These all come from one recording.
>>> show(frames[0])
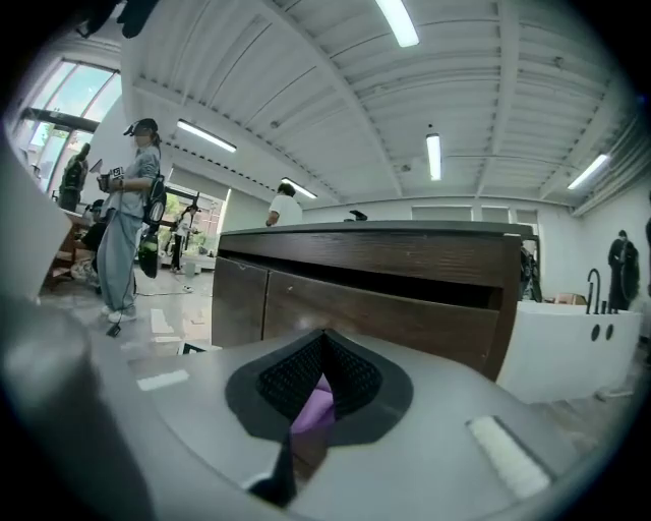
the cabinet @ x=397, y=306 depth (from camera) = 0.17 metres
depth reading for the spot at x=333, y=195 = 4.50 metres
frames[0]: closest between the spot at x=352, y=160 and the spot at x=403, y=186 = the spot at x=352, y=160
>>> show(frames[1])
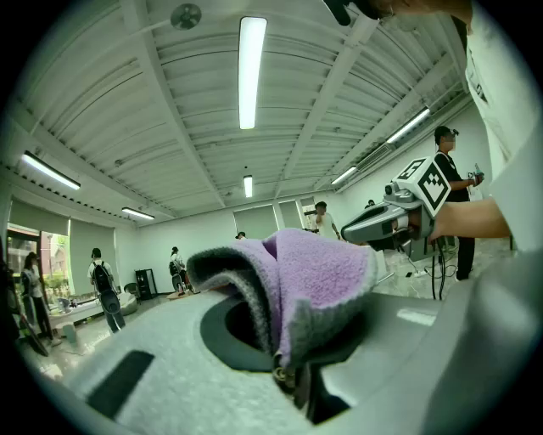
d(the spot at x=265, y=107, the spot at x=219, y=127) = 0.72 metres
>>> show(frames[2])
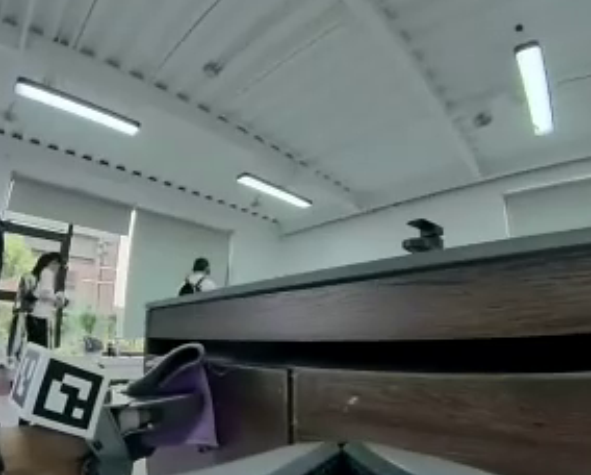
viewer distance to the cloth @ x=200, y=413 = 0.34 metres
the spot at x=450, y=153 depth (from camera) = 3.69 metres
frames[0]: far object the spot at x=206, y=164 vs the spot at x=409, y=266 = the spot at x=206, y=164
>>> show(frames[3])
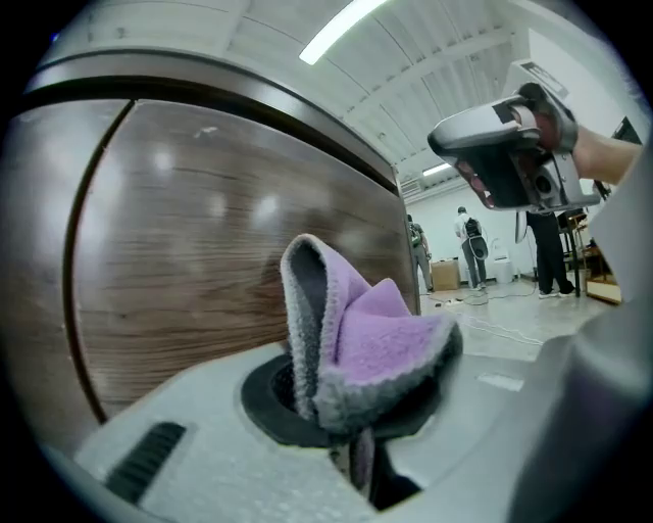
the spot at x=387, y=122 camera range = 2.02 metres
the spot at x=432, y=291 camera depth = 3.18 metres
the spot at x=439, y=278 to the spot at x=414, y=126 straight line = 3.32 metres
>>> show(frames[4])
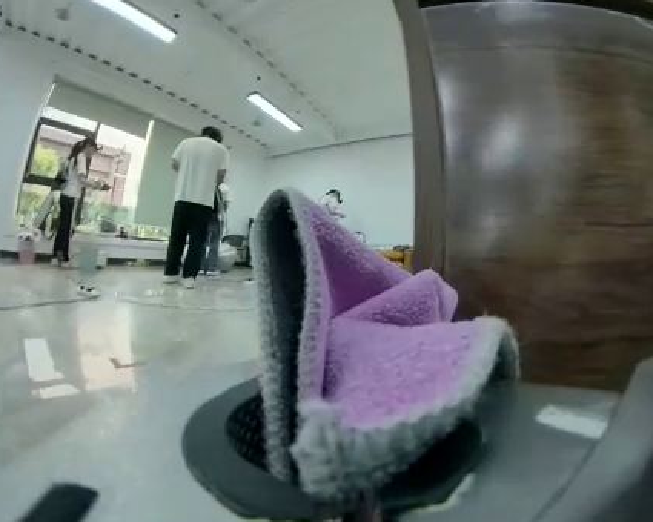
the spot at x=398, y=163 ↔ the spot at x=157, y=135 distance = 4.39 metres
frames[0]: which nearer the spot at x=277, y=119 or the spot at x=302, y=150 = the spot at x=277, y=119
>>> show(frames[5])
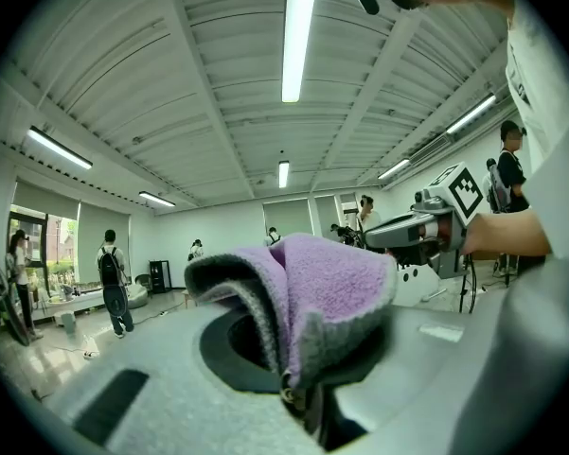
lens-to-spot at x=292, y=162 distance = 3.07 metres
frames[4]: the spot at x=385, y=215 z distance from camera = 4.12 metres
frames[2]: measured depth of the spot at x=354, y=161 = 4.10 metres
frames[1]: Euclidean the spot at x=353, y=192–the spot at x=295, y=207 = 2.49 metres
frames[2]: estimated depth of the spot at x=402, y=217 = 4.63 metres
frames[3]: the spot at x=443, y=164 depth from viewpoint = 2.52 metres
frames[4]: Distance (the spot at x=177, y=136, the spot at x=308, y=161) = 2.66 metres
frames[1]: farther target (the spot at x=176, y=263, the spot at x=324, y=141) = the spot at x=176, y=263
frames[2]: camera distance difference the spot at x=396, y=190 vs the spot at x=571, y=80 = 2.46 metres
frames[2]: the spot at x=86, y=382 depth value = 0.25 metres
